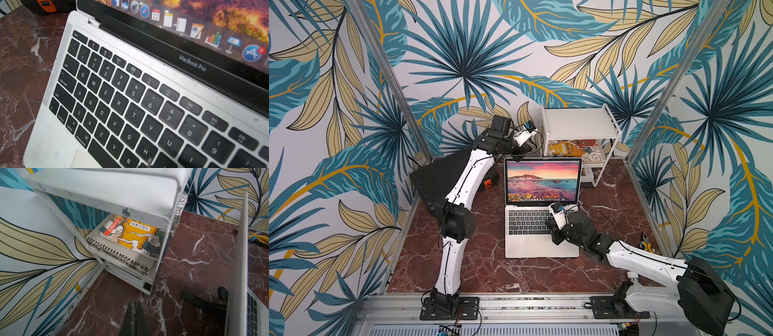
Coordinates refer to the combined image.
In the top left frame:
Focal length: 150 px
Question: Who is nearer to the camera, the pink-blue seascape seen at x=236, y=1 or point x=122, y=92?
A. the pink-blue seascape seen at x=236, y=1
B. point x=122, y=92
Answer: A

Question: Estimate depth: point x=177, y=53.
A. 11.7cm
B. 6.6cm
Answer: A

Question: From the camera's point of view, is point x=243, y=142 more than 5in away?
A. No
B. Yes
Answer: A

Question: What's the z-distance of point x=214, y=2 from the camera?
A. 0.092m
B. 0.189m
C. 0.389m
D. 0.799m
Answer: A

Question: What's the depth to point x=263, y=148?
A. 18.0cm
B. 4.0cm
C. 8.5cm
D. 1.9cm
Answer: C

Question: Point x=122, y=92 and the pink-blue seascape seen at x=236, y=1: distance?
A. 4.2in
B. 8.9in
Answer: A

